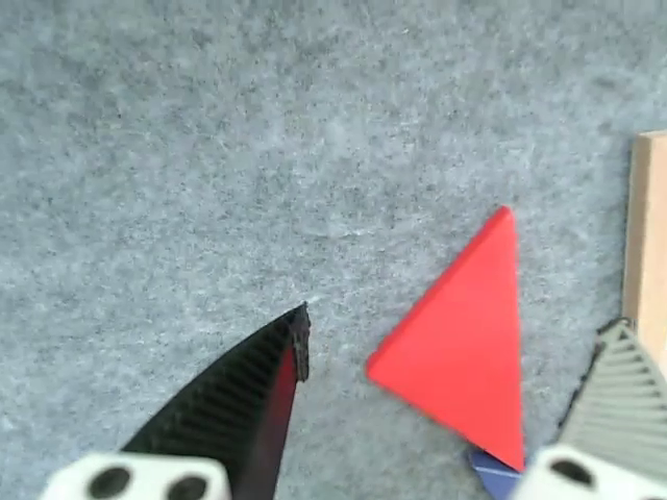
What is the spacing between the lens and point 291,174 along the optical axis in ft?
0.453

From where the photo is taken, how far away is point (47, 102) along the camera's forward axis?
135 millimetres

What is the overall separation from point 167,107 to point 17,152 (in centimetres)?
4.9

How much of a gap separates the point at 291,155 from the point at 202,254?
0.141ft

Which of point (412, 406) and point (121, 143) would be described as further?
point (412, 406)

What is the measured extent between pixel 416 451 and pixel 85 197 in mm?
143

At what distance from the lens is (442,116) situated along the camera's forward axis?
0.131m

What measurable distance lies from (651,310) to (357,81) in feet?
0.361

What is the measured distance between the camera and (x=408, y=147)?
134 mm

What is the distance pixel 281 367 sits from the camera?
0.350ft

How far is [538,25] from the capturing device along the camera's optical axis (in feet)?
0.403

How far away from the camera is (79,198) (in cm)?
14.4

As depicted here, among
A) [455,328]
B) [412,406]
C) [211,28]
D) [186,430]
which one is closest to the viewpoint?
[186,430]

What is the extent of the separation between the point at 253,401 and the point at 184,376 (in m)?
0.082

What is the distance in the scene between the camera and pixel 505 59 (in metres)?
0.126

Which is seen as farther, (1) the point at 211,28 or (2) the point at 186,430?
(1) the point at 211,28

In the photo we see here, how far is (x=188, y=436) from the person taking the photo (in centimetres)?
8.3

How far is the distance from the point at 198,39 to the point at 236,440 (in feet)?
0.334

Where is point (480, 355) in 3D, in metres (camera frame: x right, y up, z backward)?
(0.047, -0.033, -0.149)

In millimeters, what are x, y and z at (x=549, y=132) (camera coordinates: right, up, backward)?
(61, 33, -132)

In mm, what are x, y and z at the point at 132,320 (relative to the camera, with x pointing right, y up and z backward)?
(-67, -23, -159)

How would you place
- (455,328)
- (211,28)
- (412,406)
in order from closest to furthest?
(211,28) < (455,328) < (412,406)

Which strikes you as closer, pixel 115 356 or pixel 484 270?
pixel 484 270
